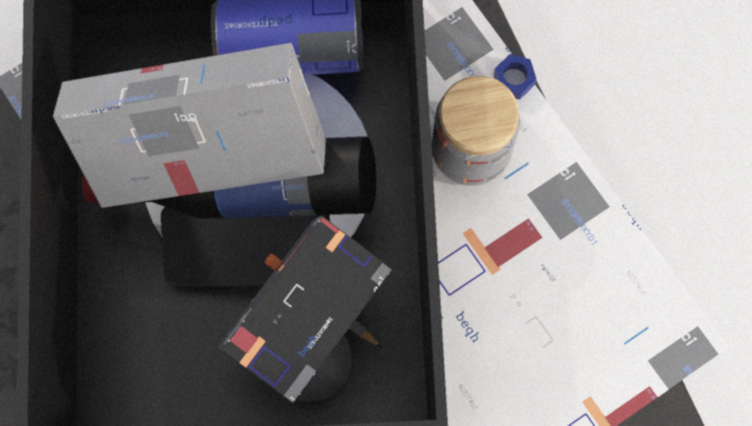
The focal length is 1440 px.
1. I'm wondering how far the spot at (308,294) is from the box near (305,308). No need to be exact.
10 millimetres
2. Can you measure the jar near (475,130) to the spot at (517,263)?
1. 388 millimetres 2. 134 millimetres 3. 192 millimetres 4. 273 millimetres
2. 134 millimetres
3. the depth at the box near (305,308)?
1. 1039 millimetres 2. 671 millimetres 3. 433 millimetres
1. 1039 millimetres
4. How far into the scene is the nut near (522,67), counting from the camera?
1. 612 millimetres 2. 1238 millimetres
2. 1238 millimetres
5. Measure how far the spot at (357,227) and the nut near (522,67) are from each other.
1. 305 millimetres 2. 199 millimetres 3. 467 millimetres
2. 199 millimetres
